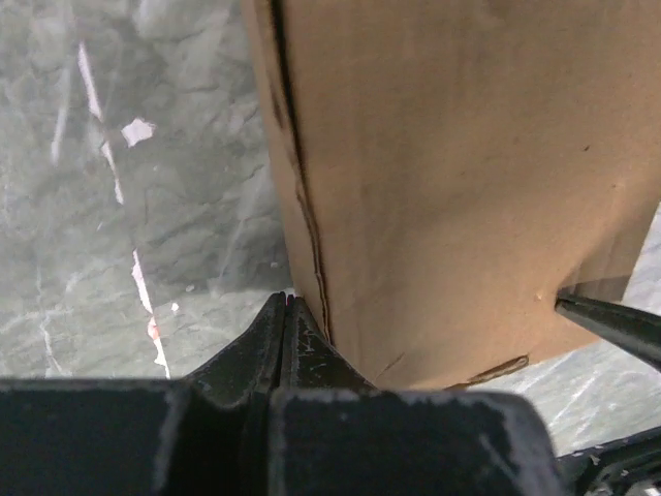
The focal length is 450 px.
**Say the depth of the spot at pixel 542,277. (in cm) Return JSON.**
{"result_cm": 12.0}

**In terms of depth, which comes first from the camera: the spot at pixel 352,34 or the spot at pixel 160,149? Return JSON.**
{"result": "spot at pixel 352,34"}

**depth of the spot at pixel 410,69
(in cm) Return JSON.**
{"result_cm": 7.9}

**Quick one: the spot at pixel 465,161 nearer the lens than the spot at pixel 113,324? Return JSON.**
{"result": true}

